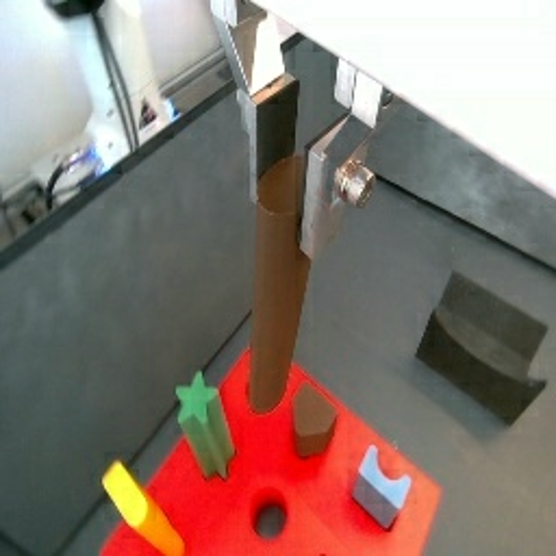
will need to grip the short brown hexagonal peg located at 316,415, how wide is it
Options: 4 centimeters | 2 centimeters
4 centimeters
